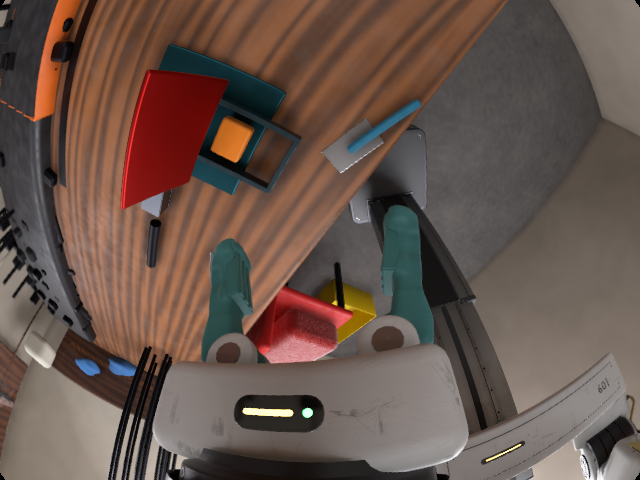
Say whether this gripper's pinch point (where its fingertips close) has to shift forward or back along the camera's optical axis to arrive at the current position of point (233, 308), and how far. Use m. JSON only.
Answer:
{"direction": "back", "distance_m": 0.032}

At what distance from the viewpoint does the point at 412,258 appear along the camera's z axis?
86mm

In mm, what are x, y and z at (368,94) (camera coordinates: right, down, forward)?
(72, -217, 305)

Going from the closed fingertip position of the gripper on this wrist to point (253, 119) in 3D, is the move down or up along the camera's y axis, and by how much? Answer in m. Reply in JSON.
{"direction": "up", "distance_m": 0.170}

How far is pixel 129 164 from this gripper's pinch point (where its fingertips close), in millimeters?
226

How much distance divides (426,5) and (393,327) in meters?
0.424

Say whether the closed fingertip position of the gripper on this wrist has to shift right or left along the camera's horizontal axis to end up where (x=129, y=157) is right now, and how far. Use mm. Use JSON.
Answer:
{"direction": "left", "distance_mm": 197}

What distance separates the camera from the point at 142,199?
0.246m

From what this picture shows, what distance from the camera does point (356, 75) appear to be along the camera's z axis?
0.287 m

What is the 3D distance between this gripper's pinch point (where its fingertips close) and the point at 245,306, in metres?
0.048

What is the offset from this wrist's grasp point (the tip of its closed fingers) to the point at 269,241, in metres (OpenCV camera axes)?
(-0.097, 0.004, 0.345)

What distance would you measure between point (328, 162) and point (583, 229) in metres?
2.016

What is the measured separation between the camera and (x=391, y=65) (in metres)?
0.275

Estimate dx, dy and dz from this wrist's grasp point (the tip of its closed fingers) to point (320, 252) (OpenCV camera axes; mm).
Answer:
(7, 87, 1515)

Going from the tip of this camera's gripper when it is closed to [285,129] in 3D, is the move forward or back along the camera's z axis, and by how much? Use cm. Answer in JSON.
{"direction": "forward", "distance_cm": 19.7}

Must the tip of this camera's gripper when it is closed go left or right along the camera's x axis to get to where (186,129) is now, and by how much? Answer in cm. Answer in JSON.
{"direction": "left", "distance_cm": 16.2}

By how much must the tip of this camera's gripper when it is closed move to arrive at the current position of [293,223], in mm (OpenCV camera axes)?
(-46, -30, 321)

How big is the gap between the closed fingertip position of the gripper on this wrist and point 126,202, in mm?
252

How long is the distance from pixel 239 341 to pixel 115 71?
1.645 feet

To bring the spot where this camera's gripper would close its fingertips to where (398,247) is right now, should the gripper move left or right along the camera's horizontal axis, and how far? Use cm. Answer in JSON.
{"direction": "right", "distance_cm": 3.5}
